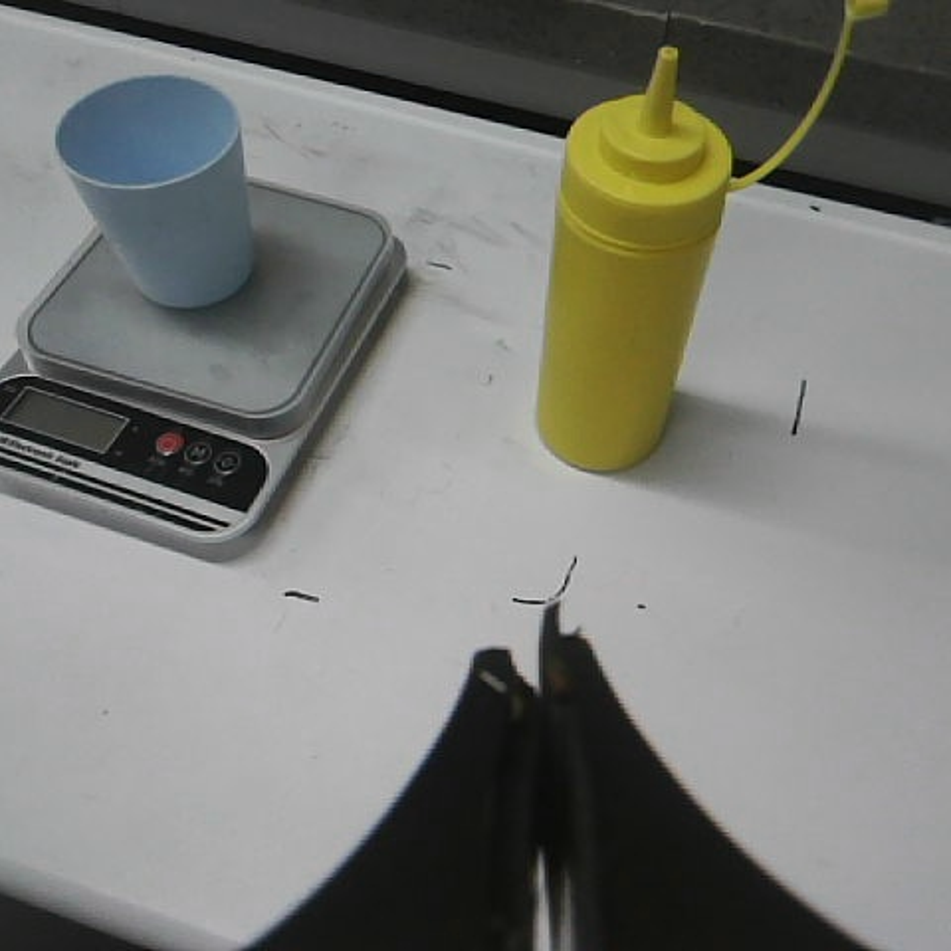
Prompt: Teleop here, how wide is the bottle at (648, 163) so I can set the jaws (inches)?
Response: 2.3 inches.

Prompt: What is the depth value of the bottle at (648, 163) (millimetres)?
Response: 332 millimetres.

